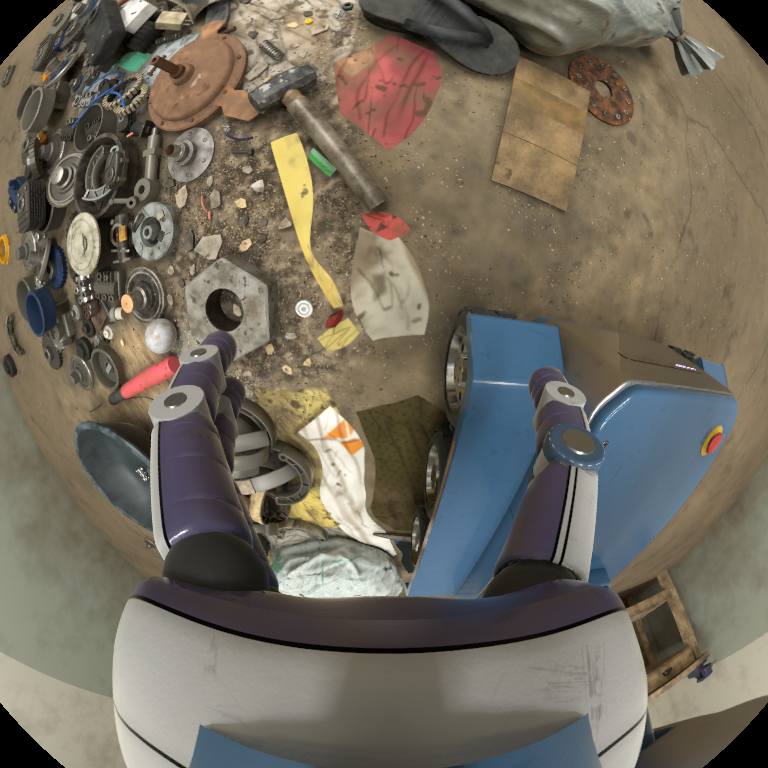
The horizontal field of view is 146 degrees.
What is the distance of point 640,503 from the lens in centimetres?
26.4

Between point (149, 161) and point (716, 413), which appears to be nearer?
point (716, 413)

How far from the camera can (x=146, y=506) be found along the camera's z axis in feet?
2.13

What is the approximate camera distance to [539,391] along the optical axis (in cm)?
11.5

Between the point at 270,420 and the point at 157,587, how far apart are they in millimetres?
535

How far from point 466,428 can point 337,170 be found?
0.36 m

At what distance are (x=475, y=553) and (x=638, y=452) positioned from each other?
29.5 centimetres

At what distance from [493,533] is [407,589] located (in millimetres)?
254

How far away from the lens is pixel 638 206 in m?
0.31

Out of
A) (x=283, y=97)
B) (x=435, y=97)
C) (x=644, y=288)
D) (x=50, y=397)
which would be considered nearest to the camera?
(x=283, y=97)

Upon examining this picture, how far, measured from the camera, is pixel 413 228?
0.37 metres

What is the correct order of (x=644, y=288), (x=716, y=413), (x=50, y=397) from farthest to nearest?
1. (x=50, y=397)
2. (x=644, y=288)
3. (x=716, y=413)

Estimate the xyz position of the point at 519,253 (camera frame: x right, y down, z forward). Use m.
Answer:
(0.197, -0.190, 0.379)

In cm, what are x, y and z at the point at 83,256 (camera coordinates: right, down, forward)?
(-51.3, -21.8, 29.5)

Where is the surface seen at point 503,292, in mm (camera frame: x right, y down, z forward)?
(178, -136, 410)

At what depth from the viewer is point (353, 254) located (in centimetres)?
39.1

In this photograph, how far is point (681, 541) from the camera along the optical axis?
993mm

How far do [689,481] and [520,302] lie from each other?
386mm

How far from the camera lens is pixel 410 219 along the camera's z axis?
0.36m

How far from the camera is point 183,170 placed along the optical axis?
303 millimetres

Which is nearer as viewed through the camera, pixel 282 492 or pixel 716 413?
pixel 716 413

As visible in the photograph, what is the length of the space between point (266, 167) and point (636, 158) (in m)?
0.59

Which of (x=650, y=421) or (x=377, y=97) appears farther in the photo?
(x=377, y=97)
